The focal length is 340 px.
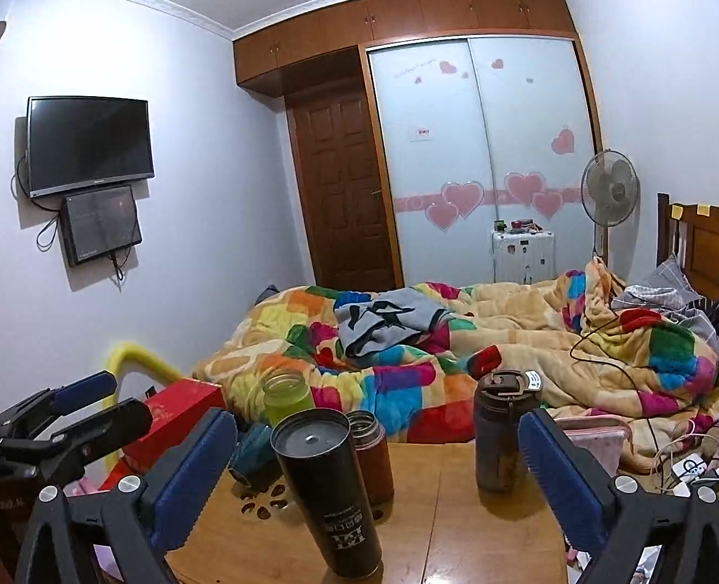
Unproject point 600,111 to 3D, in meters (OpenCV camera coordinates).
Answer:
(1.567, -1.248, 1.577)

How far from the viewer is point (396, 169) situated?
7.254 feet

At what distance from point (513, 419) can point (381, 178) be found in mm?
2099

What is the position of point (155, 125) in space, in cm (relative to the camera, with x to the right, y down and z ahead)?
(-114.2, -95.1, 146.9)

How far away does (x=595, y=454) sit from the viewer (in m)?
0.452

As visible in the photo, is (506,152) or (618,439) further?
(506,152)

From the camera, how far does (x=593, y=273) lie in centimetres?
87.3

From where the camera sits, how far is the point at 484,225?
2154 millimetres

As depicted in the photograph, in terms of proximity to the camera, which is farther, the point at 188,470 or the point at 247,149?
the point at 247,149

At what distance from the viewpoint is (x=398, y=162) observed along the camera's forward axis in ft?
7.197

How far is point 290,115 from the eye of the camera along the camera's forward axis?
281.7cm

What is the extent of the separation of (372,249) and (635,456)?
8.807ft

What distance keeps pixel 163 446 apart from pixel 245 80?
262.3cm

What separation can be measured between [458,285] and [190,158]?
1.984m

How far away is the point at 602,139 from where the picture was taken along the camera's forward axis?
1.662 m

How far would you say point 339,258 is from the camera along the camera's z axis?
10.222 feet

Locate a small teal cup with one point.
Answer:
[254, 453]

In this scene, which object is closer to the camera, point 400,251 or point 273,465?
point 273,465
